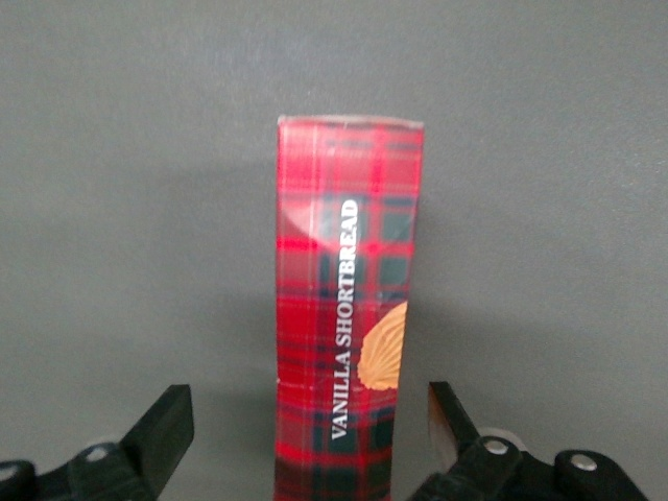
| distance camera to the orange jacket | No orange jacket in view |
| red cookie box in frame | Yes |
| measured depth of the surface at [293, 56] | 20.2 centimeters |
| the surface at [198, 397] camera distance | 22.3 centimeters |
